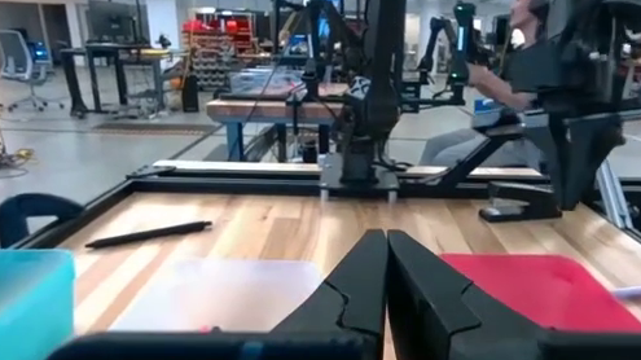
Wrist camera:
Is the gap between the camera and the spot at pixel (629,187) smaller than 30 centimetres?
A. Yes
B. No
B.
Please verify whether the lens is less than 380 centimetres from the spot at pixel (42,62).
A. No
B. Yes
A.
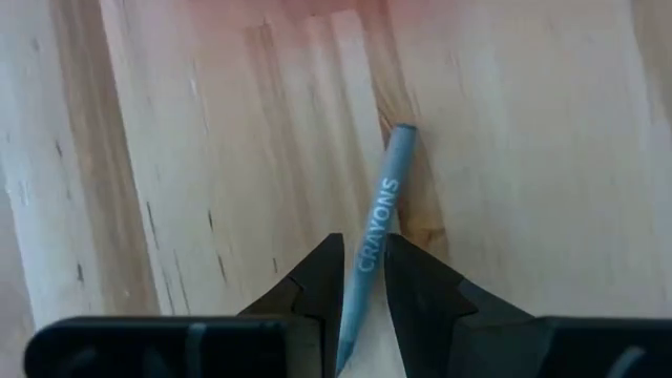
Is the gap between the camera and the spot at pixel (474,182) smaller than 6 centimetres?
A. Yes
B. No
B.
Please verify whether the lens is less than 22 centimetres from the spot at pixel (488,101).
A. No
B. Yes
B.
